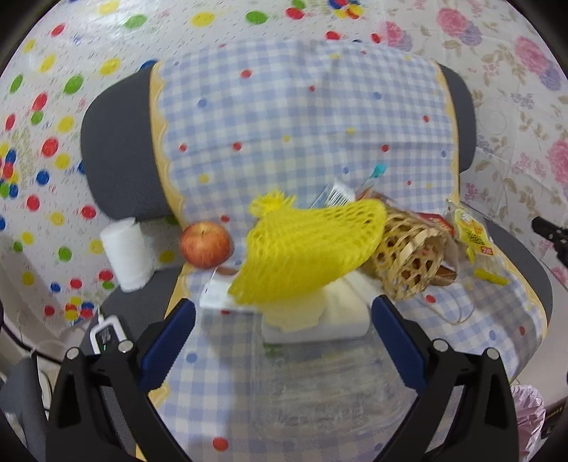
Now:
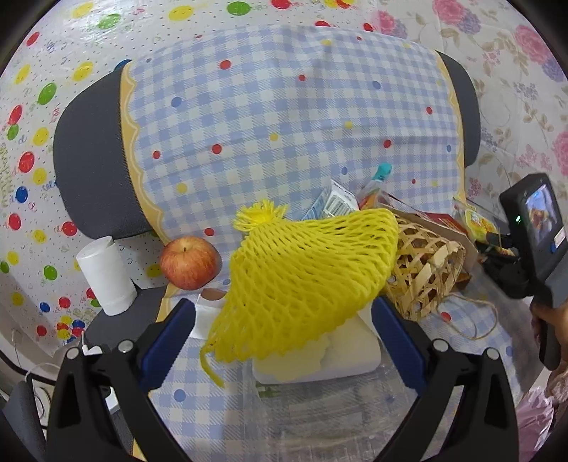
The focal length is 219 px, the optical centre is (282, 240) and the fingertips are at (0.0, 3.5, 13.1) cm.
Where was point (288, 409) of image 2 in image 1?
[289, 367]
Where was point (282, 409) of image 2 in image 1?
[285, 367]
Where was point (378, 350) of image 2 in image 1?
[367, 315]
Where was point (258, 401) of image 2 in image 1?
[264, 360]
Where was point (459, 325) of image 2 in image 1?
[443, 307]
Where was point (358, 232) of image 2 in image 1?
[352, 218]
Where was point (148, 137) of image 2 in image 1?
[175, 132]
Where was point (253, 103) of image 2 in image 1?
[270, 109]
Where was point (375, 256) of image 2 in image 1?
[365, 236]
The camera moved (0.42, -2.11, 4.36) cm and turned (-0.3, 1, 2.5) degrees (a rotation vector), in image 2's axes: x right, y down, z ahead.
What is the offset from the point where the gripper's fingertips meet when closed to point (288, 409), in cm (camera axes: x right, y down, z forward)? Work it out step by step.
In image 1: (289, 367)
Lens distortion: too large to triangulate
Estimated depth ≈ 14.6 cm
Right of the camera ≈ 0.4 cm
Down from the camera ≈ 14.4 cm
Offset = (right, down, depth) − fingertips = (0.4, 14.4, 14.6) − (0.0, 3.5, 13.1) = (0.4, 10.9, 1.5) cm
Would the fingertips close on that exact spot? no
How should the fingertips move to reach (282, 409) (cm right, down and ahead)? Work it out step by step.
In image 1: (285, 367)
Lens distortion: too large to triangulate
Estimated depth ≈ 14.6 cm
Right of the camera ≈ 0.0 cm
Down from the camera ≈ 14.4 cm
Offset = (right, down, depth) − fingertips = (0.0, 14.4, 14.6) − (0.0, 3.5, 13.1) = (0.0, 10.9, 1.5) cm
Would the fingertips close on that exact spot? no
